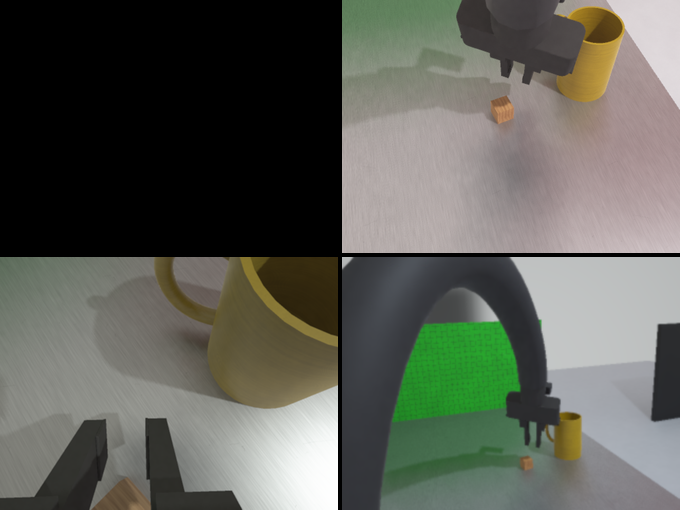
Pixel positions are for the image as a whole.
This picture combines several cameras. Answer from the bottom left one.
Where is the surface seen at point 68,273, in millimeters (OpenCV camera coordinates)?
(-78, -85, 214)

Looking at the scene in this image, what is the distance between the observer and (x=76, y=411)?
19.0 cm

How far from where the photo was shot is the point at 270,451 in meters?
0.179

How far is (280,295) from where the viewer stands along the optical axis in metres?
0.183

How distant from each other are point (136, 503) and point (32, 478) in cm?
7.8

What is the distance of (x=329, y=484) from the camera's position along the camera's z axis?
173 millimetres

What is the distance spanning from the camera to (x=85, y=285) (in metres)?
0.211

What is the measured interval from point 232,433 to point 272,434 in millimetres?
25

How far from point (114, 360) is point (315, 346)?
139mm

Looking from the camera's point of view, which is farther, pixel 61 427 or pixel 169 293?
pixel 61 427

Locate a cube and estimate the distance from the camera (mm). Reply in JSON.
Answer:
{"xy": [123, 498], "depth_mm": 154}

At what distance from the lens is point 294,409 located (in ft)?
0.603

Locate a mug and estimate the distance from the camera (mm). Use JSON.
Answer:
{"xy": [275, 340], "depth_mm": 93}

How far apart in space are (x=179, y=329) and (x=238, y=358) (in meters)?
0.079

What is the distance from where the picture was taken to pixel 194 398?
18.8cm

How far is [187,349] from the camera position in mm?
196

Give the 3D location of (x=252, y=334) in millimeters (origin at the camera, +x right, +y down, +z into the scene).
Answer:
(30, -17, 102)
